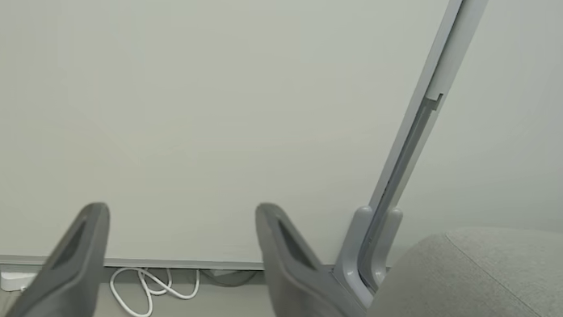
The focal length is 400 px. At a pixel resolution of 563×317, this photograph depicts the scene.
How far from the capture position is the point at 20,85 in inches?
22.58

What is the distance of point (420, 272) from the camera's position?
64.4cm

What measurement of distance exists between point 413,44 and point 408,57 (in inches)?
0.93

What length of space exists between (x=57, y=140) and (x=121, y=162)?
0.118 m

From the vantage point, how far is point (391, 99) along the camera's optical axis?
83.6 centimetres

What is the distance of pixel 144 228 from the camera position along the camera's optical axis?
0.755 metres

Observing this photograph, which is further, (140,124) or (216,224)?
(216,224)

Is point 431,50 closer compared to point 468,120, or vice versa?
point 431,50

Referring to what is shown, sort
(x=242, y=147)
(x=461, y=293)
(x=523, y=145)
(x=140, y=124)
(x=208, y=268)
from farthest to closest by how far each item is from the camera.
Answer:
1. (x=523, y=145)
2. (x=208, y=268)
3. (x=242, y=147)
4. (x=140, y=124)
5. (x=461, y=293)

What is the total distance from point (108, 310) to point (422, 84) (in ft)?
2.510

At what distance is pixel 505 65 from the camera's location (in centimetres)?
89.1

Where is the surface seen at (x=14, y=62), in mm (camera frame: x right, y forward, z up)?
(-416, 558, 155)

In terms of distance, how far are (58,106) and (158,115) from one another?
6.69 inches

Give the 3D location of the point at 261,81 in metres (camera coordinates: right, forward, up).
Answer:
(-0.037, 0.724, 0.138)

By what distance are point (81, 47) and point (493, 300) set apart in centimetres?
68.0

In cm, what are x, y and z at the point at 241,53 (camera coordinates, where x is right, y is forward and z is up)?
(-6.9, 69.2, 18.0)

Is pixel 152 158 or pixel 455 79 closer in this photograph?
pixel 152 158

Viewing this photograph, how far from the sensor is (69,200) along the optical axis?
2.212 ft

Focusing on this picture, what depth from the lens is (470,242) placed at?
2.091 feet

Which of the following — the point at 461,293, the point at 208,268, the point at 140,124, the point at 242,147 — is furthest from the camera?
the point at 208,268

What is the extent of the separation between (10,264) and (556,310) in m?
0.864

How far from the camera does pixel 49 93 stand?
59.5 centimetres

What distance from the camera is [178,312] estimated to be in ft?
2.545
